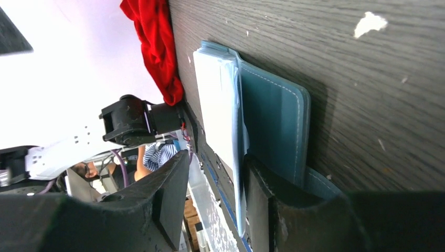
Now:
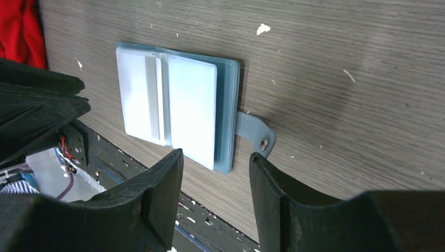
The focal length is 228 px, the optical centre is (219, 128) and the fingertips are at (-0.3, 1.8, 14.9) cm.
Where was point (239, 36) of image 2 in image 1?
[322, 39]
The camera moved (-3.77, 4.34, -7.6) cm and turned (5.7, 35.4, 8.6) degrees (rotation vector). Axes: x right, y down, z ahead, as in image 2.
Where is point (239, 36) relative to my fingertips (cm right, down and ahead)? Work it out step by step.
Match in image 1: (322, 39)
Lens distortion: small
With the camera's turn undone = (322, 39) rotated by (-5.7, -35.4, -8.6) degrees = (162, 66)
Disparity in x = 162 - 239 = -77 px
Pixels from centre = 162 - 219 = -57 px
Depth = (focal length * move right - pixels from centre * move ahead) / disparity = (228 * (-3.77) - (-57) * (-7.6)) / (-77) = (-859.56 - 433.2) / (-77) = -1292.76 / (-77) = 16.8 cm
Right of the camera = (x - centre x) * depth / focal length = (239 - 219) * 16.8 / 228 = 1.5 cm
Down from the camera = (y - centre y) * depth / focal length = (36 - 128) * 16.8 / 228 = -6.8 cm
Offset = (right, down, depth) - fingertips = (1.5, -6.8, 16.8) - (-0.3, 1.8, 14.9) = (1.8, -8.6, 1.9) cm
Is that point where the fingertips would close? no
